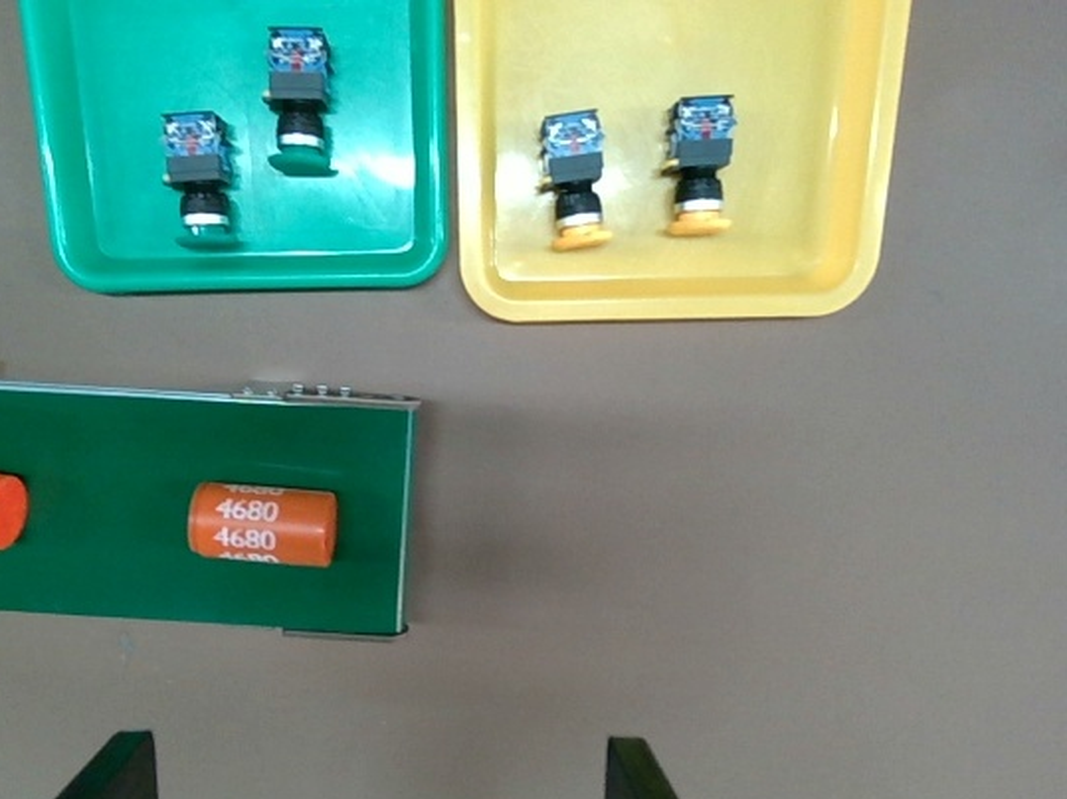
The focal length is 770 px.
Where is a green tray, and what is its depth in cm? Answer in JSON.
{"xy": [113, 64], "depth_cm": 47.9}
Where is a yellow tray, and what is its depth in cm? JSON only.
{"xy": [810, 70], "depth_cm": 47.4}
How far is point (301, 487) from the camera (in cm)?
47.9
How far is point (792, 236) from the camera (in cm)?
50.1
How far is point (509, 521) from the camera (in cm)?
55.4
